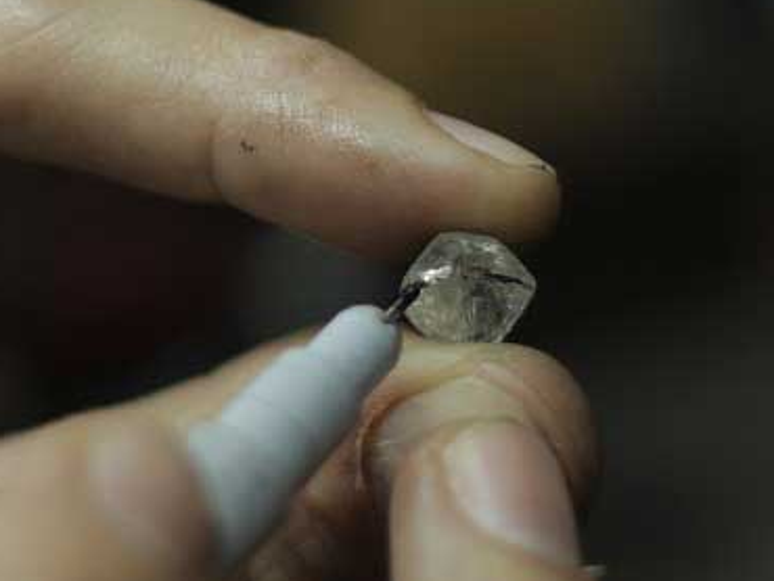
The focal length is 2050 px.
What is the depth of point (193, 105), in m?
0.201
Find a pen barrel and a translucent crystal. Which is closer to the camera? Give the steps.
Pen barrel: at (287, 427), depth ≈ 16.7 cm
Translucent crystal: at (467, 289), depth ≈ 19.7 cm
Depths: 16.7 < 19.7
Closer to the camera: pen barrel
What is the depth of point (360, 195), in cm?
19.7
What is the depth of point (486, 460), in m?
0.176
